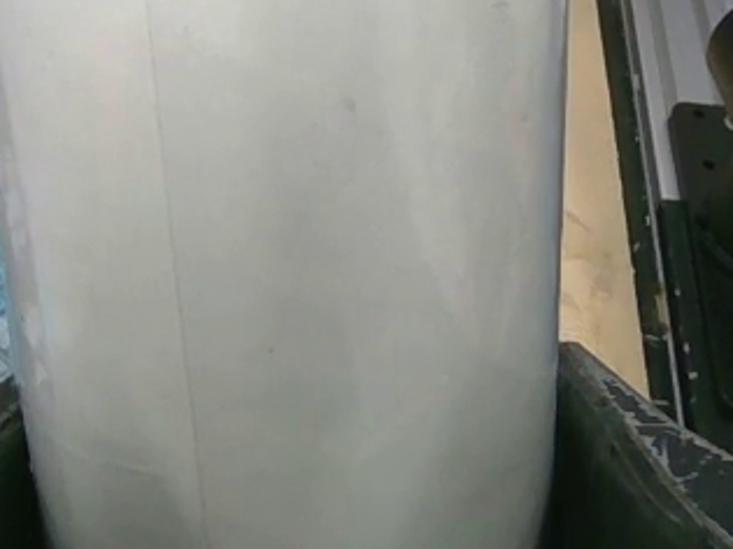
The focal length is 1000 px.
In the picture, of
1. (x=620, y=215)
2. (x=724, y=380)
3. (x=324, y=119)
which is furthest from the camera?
(x=620, y=215)

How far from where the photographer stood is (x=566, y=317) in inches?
18.84

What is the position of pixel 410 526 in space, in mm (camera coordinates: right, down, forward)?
(4, 22, 91)

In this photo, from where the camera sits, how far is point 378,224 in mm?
78

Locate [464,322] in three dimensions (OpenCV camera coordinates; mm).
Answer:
(8, 4, 86)

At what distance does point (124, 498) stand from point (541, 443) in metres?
0.04

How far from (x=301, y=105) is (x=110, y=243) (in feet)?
0.06

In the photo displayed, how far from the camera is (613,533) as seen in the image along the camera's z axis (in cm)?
10.0

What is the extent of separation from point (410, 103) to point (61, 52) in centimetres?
2.6

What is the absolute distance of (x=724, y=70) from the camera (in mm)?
421

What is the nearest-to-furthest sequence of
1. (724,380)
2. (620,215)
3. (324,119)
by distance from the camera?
(324,119) → (724,380) → (620,215)

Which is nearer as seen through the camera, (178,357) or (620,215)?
(178,357)

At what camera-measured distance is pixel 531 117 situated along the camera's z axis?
0.281 ft

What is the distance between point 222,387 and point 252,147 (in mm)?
20

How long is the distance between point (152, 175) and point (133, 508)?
0.03m

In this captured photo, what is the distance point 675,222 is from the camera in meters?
0.51

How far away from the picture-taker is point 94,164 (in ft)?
0.25

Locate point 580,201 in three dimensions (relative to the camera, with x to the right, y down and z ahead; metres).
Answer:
(0.113, -0.039, 0.525)

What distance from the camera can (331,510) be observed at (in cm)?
8.7

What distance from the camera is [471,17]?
7.7cm

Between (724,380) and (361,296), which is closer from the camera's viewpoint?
(361,296)
